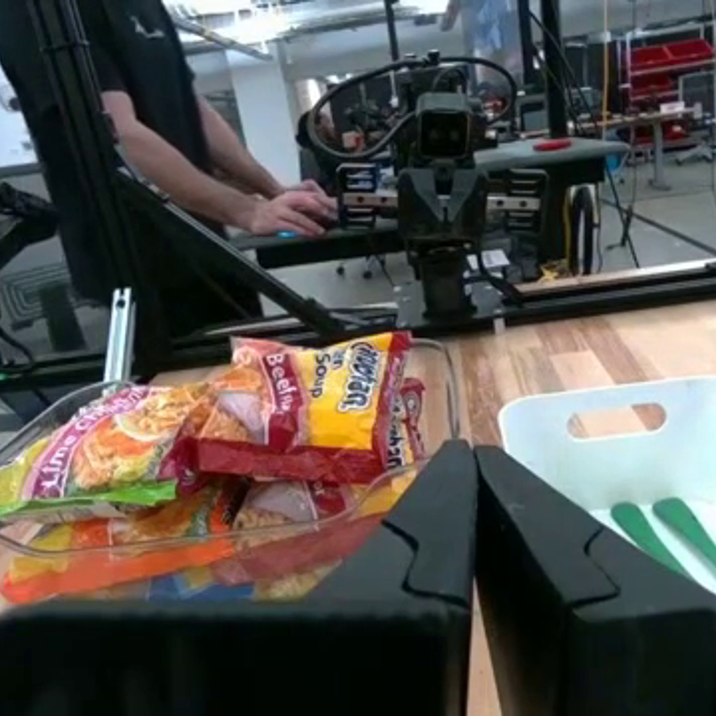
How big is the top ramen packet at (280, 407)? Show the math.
True size ≈ 9.7 cm
Opposite edges: (203, 407), (392, 407)
Size in pixels = 392 - 203 = 189 px
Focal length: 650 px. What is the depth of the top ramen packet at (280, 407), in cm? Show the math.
Distance = focal length * true size / size in pixels = 650 * 9.7 / 189 = 33.4 cm
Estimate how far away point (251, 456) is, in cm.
31.4
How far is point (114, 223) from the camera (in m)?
0.722
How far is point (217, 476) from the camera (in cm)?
32.8
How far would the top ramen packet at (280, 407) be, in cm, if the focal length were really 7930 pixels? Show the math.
Distance = focal length * true size / size in pixels = 7930 * 9.7 / 189 = 407.0 cm
